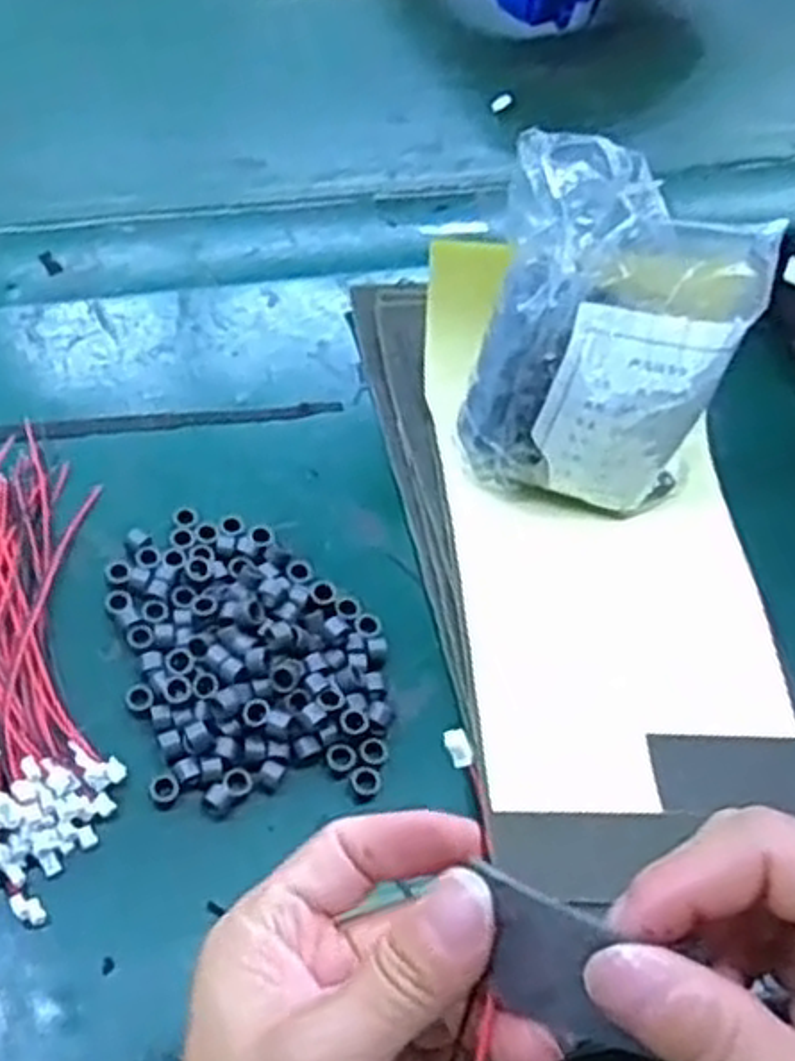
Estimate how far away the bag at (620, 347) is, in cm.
44.3
